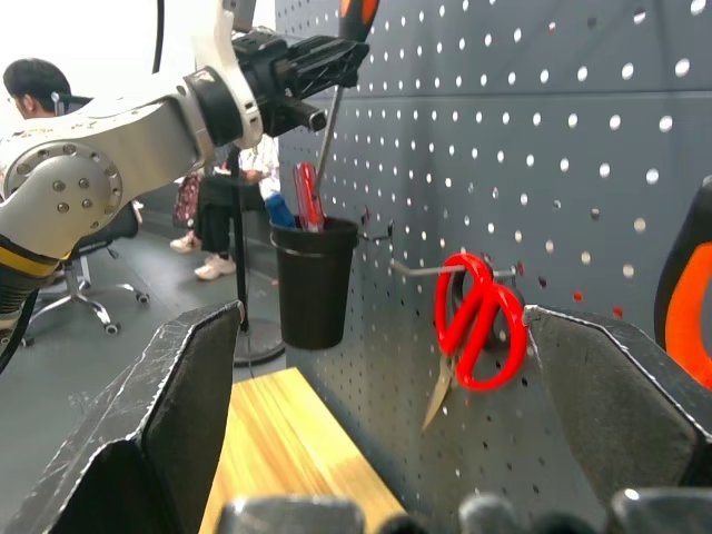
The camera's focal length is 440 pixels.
Please identify which of the spot at (635,178) and the spot at (678,326) is nearest the camera.
spot at (678,326)

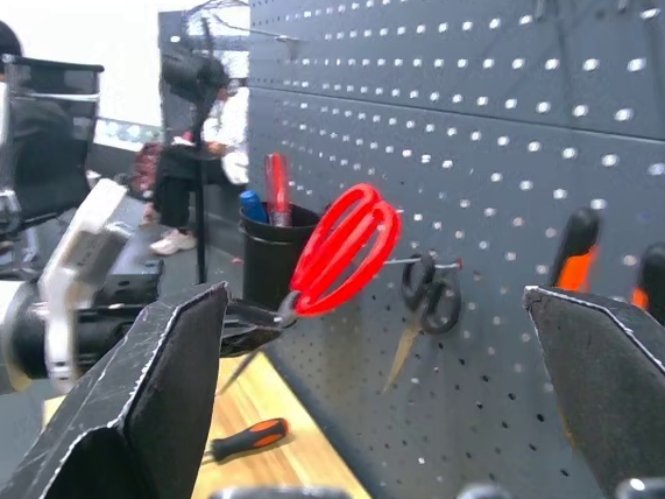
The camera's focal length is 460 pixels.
Please identify which of the spot at (523,90) and the spot at (325,343) is nearest the camera.
spot at (523,90)

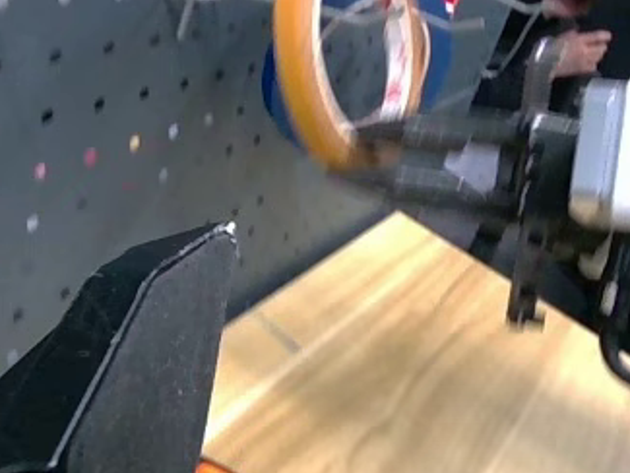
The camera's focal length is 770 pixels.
Please identify which of the spot at (629,159) and the spot at (37,303) is nearest the camera.
spot at (629,159)

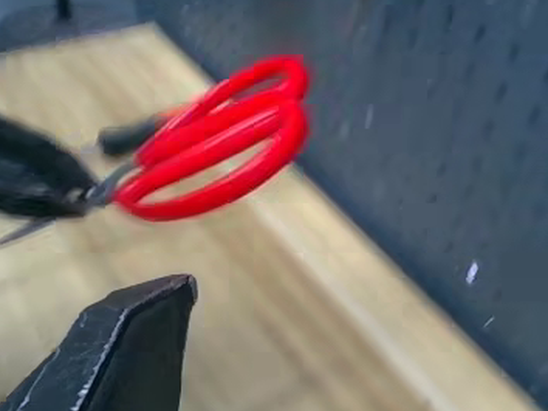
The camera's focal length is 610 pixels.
Please identify which of the spot at (61,113) and the spot at (285,396) is nearest the camera.
spot at (285,396)

